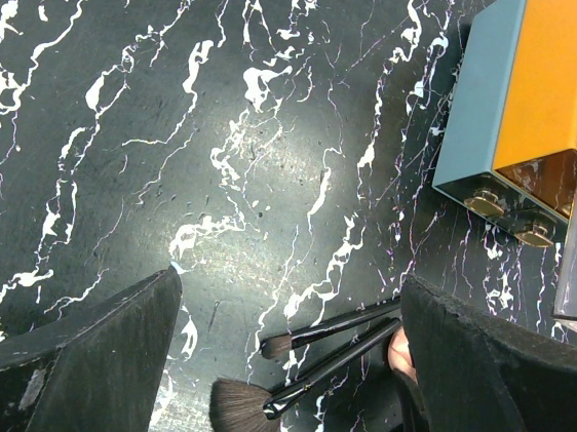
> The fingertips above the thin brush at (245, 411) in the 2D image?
yes
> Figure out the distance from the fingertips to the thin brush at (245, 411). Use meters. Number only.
0.200
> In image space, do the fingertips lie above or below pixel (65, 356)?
above
